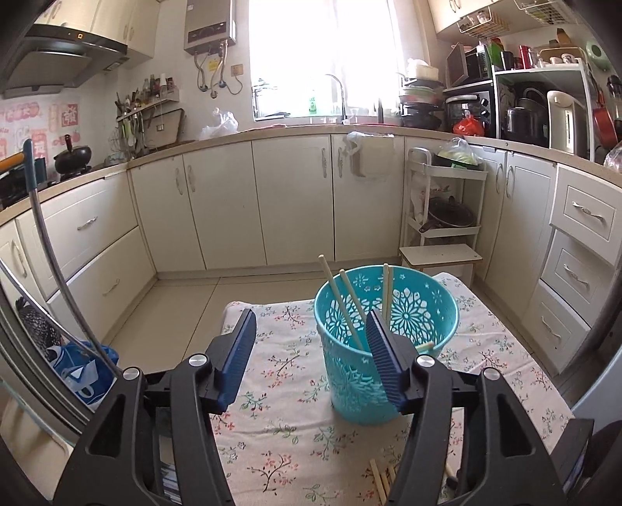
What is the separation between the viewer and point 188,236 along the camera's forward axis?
48.16 inches

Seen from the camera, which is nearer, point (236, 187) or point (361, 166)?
point (361, 166)

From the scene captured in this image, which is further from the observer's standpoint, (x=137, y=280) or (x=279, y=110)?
(x=279, y=110)

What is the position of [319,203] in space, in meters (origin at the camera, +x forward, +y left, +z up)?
(1.170, -0.049, 0.245)

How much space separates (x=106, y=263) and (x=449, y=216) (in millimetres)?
1707

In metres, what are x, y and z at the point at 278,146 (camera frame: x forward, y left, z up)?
(1.040, 0.145, 0.498)

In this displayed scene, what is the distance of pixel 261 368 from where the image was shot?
0.317 meters

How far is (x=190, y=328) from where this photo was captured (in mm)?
995

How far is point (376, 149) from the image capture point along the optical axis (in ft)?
3.054

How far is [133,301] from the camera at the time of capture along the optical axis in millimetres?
1061

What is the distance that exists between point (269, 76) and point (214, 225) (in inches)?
43.79

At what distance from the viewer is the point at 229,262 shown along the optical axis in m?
1.310

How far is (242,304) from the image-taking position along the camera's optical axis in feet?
1.524

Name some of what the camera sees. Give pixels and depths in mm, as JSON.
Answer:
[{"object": "teal openwork plastic basket", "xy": [357, 383], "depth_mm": 180}]

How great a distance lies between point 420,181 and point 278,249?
31.58 inches

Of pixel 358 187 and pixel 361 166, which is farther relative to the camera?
pixel 358 187

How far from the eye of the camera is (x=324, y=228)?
4.043ft

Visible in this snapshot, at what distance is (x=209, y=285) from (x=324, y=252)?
0.694m
